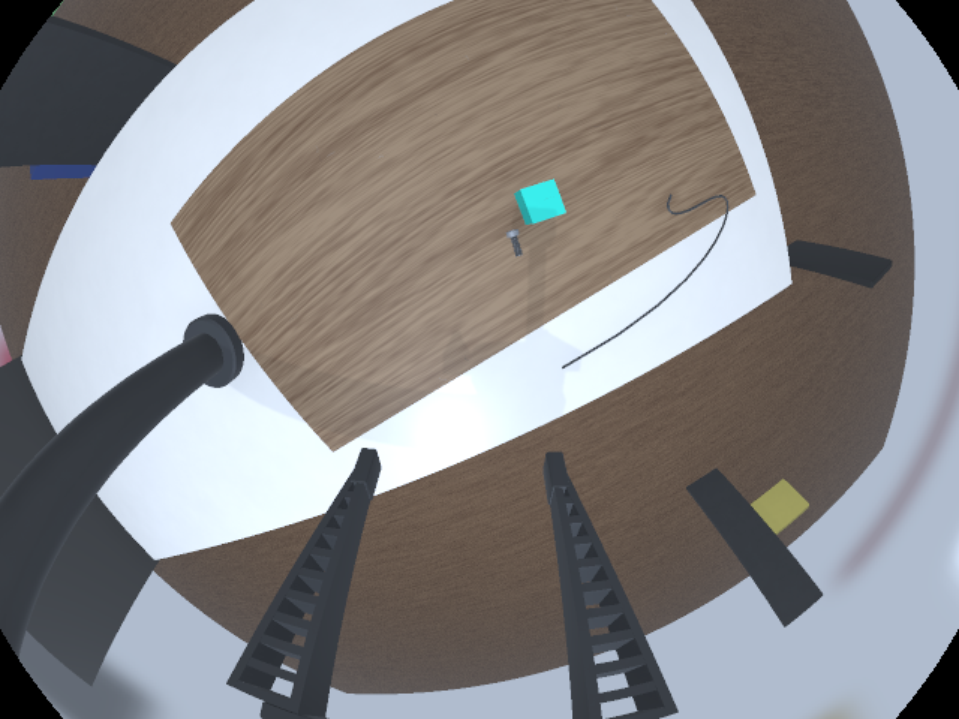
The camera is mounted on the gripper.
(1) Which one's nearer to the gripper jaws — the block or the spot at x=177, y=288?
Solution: The block
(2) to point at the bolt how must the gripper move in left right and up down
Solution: Right by 3.9 cm / up by 4.7 cm
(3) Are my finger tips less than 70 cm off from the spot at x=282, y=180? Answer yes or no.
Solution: Yes
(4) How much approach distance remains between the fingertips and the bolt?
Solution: Approximately 22.8 cm
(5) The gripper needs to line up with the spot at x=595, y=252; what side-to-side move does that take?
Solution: Right by 12.6 cm
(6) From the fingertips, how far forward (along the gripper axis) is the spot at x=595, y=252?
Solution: Approximately 24.3 cm
